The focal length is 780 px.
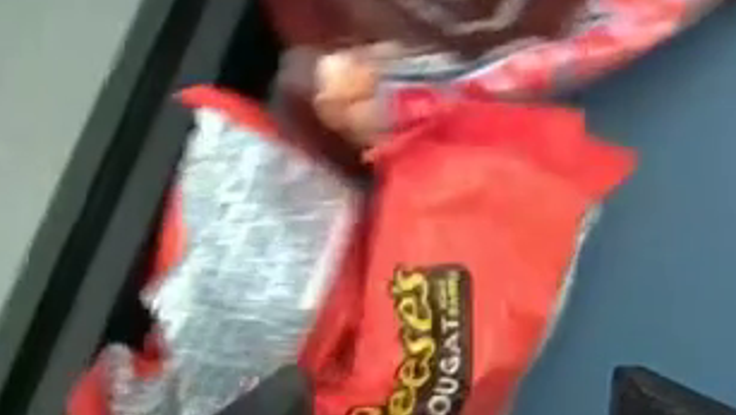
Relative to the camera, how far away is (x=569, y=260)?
0.113 meters

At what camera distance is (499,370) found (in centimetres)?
10.9

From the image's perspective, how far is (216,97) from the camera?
12.3 cm

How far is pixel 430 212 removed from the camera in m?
0.117

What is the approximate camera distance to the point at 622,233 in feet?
0.413

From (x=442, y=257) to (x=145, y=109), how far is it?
0.058 meters

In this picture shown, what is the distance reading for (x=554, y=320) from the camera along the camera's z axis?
0.374ft

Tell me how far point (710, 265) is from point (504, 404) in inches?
1.63

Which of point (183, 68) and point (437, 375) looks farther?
point (183, 68)

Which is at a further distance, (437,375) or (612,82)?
(612,82)

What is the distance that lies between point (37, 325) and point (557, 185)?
0.087m

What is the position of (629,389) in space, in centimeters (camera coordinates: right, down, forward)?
(3.5, 2.4, 10.0)

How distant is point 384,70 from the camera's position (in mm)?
115

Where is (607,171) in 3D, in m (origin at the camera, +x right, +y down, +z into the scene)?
(0.036, -0.005, 0.115)

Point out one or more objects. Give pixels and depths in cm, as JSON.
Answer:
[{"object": "orange wrapped candy", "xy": [430, 329], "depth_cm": 11.1}]

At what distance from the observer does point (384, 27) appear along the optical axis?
114mm

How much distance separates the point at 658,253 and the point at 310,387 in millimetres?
62
